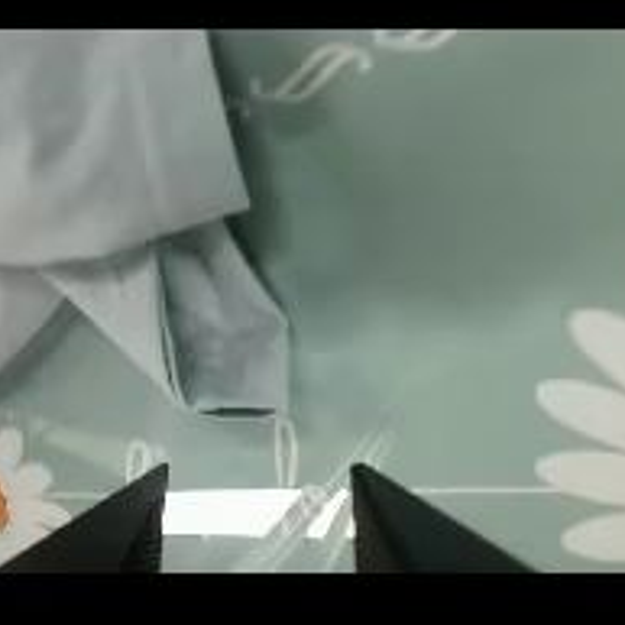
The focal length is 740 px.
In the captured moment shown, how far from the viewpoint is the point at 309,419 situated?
241mm

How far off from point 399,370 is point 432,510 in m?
0.06

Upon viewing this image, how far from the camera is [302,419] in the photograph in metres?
0.24

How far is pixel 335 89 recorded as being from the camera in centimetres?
19.2

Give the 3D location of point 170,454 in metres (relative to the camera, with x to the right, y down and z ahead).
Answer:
(-0.055, 0.055, 0.280)

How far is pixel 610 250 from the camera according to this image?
17.9cm

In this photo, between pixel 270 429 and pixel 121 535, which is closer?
pixel 121 535

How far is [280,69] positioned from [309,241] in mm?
47

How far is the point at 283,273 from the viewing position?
22.2 centimetres

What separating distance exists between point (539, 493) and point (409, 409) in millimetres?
42

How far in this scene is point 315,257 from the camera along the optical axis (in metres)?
0.21

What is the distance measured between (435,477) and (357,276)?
6.7 cm

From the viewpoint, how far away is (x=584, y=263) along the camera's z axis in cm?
18.2

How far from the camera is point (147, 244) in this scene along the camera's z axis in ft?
0.77

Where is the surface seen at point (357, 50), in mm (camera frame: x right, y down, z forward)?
(11, -64, 186)

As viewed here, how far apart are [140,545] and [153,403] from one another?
0.12 metres

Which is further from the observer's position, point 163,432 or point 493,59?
point 163,432

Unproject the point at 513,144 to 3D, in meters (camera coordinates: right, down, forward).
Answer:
(0.046, -0.039, 0.178)

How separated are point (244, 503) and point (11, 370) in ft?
0.39

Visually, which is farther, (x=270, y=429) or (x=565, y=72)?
(x=270, y=429)

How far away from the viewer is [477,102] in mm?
178
